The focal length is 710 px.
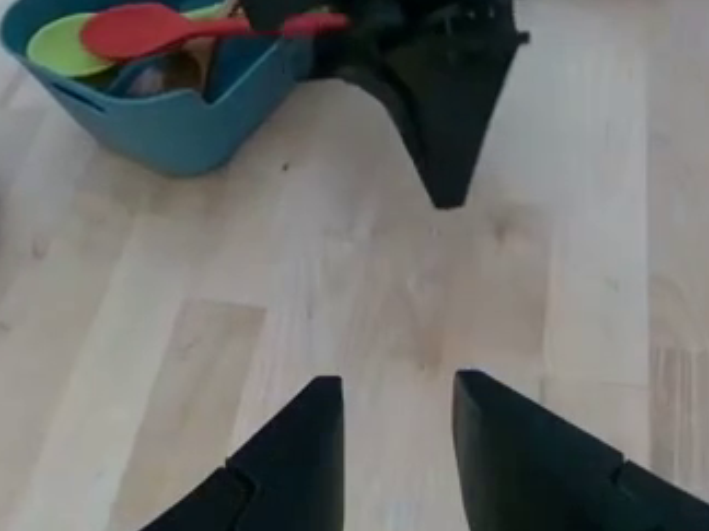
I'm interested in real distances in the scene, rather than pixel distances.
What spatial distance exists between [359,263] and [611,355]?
0.133 metres

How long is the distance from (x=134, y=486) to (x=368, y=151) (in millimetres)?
224

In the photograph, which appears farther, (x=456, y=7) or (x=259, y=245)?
(x=259, y=245)

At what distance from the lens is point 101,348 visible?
0.371 m

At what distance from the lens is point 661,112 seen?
408 mm

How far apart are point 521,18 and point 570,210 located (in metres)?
0.154

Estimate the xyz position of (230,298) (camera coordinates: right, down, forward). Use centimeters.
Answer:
(-6.7, 1.8, 37.8)

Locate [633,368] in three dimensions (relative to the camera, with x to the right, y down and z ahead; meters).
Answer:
(0.128, 0.048, 0.331)

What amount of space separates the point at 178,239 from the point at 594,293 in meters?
0.226

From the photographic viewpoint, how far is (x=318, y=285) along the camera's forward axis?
37.6 centimetres

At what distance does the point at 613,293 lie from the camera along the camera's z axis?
35.3 cm

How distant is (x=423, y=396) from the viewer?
336 mm

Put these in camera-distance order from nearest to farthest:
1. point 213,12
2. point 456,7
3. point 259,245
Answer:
1. point 456,7
2. point 259,245
3. point 213,12

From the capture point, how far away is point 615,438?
316 millimetres

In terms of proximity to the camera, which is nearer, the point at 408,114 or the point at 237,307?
the point at 408,114

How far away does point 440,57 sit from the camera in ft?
0.962

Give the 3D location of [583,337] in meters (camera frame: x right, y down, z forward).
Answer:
(0.109, 0.035, 0.342)

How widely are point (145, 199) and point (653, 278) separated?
28.5cm

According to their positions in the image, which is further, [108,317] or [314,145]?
[314,145]

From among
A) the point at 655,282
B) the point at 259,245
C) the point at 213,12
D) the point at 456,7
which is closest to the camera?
the point at 456,7

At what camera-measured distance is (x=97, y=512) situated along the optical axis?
1.066ft

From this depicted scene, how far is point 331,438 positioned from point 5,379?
0.341m

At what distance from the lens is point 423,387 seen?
1.112 ft
